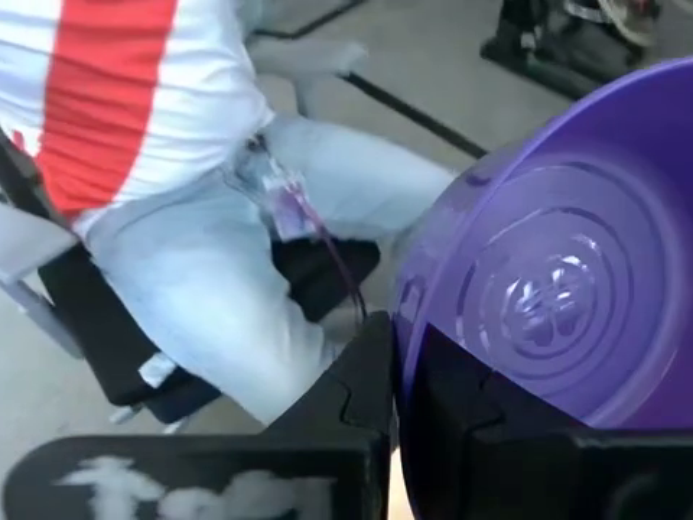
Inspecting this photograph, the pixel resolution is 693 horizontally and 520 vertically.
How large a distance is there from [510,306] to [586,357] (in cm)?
3.1

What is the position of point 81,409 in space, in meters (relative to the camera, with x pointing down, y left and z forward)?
(0.396, 0.701, 1.255)

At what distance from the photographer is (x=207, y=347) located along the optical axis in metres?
0.653

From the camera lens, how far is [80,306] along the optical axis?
76.8 cm

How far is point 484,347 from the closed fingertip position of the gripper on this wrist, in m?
0.037

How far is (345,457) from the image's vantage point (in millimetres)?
35

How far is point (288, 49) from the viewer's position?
2.792ft

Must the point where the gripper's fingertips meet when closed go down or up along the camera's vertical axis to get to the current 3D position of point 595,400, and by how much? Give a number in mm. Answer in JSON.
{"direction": "down", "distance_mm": 26}

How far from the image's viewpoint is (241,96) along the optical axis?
2.426ft

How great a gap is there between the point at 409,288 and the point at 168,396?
71.7cm

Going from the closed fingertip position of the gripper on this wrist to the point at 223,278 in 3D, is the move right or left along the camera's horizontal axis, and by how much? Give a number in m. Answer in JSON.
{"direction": "left", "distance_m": 0.191}

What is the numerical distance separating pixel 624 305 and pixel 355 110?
1.894m

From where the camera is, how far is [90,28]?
0.570m

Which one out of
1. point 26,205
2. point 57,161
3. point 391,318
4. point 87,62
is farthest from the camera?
point 26,205

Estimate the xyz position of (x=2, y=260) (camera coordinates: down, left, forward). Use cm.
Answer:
(0.1, 44.4, 61.2)

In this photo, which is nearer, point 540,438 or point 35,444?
point 540,438

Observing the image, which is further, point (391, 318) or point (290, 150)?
point (290, 150)

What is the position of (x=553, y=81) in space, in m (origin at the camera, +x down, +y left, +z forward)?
(-0.243, -0.282, 0.626)

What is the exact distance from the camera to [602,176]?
124mm

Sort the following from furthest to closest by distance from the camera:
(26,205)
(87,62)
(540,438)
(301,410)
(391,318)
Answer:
(26,205), (87,62), (391,318), (301,410), (540,438)

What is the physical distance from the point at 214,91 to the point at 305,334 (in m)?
0.379

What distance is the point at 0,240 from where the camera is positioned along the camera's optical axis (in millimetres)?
634

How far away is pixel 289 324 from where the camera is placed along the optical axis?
0.682 meters

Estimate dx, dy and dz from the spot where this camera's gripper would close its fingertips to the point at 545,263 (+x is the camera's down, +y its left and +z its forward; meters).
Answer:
(-0.017, -0.043, 0.022)

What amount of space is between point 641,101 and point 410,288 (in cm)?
6.7

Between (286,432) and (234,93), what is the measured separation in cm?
73.7

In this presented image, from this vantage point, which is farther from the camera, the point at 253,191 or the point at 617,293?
the point at 253,191
